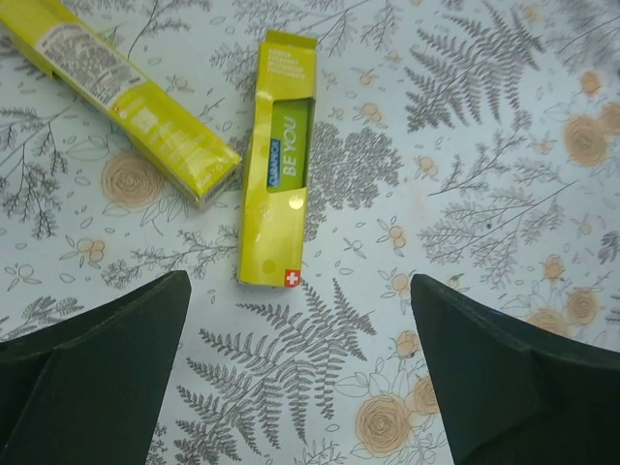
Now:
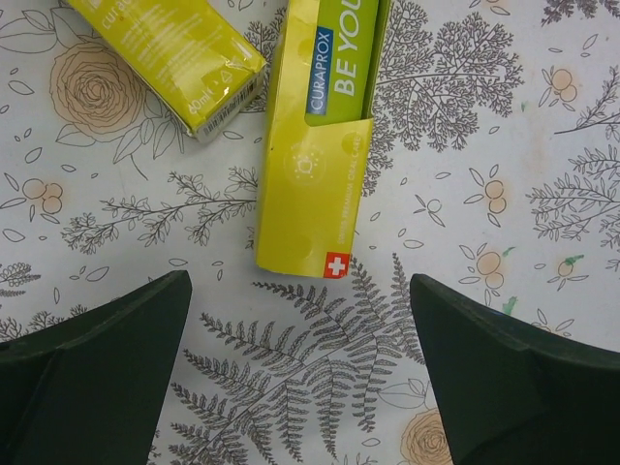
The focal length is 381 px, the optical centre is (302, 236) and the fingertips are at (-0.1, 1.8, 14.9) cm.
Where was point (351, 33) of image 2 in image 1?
[291, 141]
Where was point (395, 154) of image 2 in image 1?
[327, 212]
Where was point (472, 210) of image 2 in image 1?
[382, 246]
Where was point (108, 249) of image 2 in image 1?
[134, 285]
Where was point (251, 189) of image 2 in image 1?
[233, 239]
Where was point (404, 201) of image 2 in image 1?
[336, 242]
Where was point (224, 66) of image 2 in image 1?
[217, 161]
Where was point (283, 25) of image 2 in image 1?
[250, 138]
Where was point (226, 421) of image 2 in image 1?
[219, 416]
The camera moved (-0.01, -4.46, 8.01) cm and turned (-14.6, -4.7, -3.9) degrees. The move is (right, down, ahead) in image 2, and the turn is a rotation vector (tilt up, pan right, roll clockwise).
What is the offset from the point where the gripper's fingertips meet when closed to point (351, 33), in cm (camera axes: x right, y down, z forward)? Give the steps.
Match in image 1: (291, 141)
Lens distortion: small
Without the rotation = (291, 141) rotated by (14.6, 4.7, 3.9) degrees = (334, 29)
Shift in x = 334 − 351 = -17 px
Pixels from centre = 334 − 302 = 32 px
Depth = (focal length × move right − pixels from centre × move ahead) / shift = (381 × (-0.01) − 32 × 8.01) / (-17) = (-3.81 − 256.32) / (-17) = -260.13 / (-17) = 15.3 cm
Right of the camera = (x − centre x) × depth / focal length = (351 − 302) × 15.3 / 381 = 2.0 cm
Down from the camera = (y − centre y) × depth / focal length = (33 − 236) × 15.3 / 381 = -8.2 cm
Offset = (right, down, depth) − fingertips = (2.0, -8.2, 15.3) − (-0.1, 1.8, 14.9) = (2.1, -10.0, 0.4) cm
If I closed now, would that point be between the fingertips? no
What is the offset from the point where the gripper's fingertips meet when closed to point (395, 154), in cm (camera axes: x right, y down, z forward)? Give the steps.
Match in image 1: (327, 212)
Lens distortion: small
Without the rotation = (327, 212) rotated by (14.6, 4.7, 3.9) degrees = (366, 113)
Shift in y = 113 − 154 = -41 px
Pixels from centre = 113 − 236 = -123 px
Depth = (focal length × move down − pixels from centre × move ahead) / shift = (381 × (-4.46) − (-123) × 8.01) / (-41) = (-1699.26 − (-985.23)) / (-41) = -714.03 / (-41) = 17.4 cm
Right of the camera = (x − centre x) × depth / focal length = (395 − 302) × 17.4 / 381 = 4.2 cm
Down from the camera = (y − centre y) × depth / focal length = (154 − 236) × 17.4 / 381 = -3.7 cm
Offset = (right, down, depth) − fingertips = (4.2, -3.7, 17.4) − (-0.1, 1.8, 14.9) = (4.3, -5.5, 2.5) cm
If I closed now, would that point be between the fingertips? no
